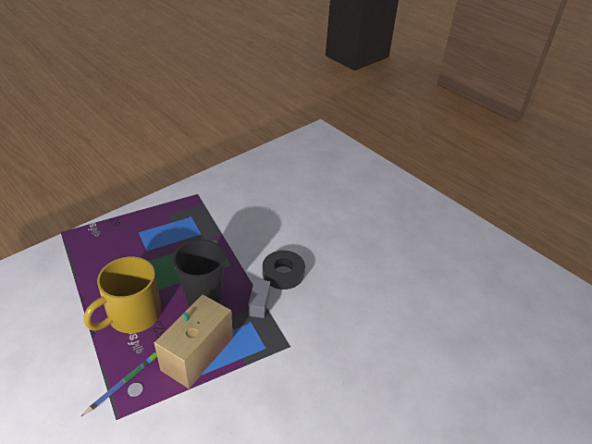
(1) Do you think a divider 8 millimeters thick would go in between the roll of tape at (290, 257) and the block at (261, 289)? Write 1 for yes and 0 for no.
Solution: 1
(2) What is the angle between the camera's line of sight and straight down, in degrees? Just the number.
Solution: 48
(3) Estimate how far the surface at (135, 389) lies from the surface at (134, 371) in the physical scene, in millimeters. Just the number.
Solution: 26
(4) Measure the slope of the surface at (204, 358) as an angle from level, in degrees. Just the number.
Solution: 90
